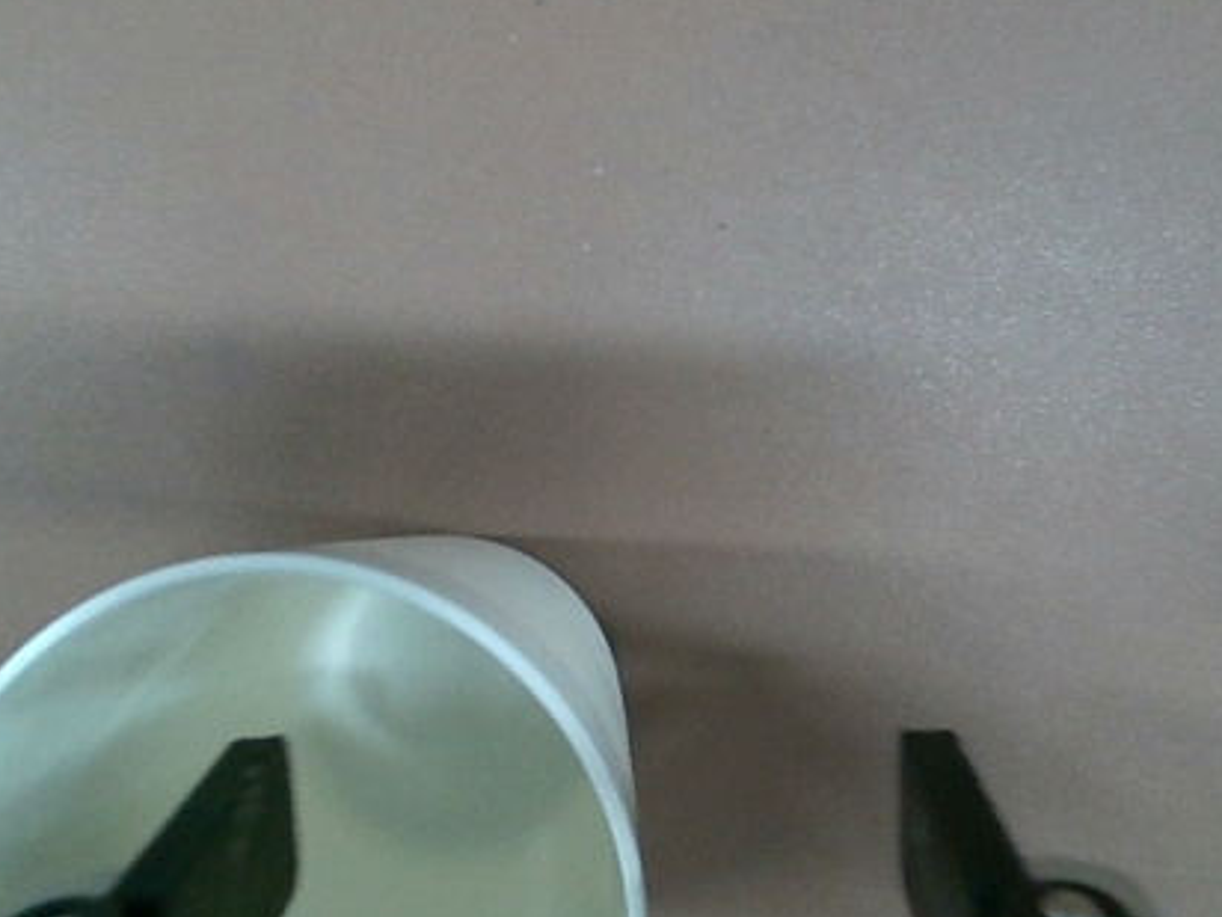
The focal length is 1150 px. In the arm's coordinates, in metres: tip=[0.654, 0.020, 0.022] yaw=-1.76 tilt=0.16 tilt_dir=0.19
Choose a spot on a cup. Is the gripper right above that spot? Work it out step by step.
Cup: pixel (431, 672)
Spot straight below the gripper: (609, 724)
Offset right in the image ≈ -0.031 m
Offset up in the image ≈ 0.006 m
Image right, in the arm's axes = (cos(yaw), sin(yaw)) = (cos(-1.76), sin(-1.76)) = (-0.188, -0.982)
Image up, in the arm's axes = (-sin(yaw), cos(yaw)) = (0.982, -0.188)
Move = offset right * image right + offset up * image up = -0.031 * (-0.188, -0.982) + 0.006 * (0.982, -0.188) = (0.012, 0.029) m
New position = tip + move = (0.654, 0.020) + (0.012, 0.029) = (0.666, 0.049) m
Distance to move = sqrt(0.012^2 + 0.029^2) = 0.031 m
Lined up (within 0.02 m)? 0.031 >= 0.02, so no
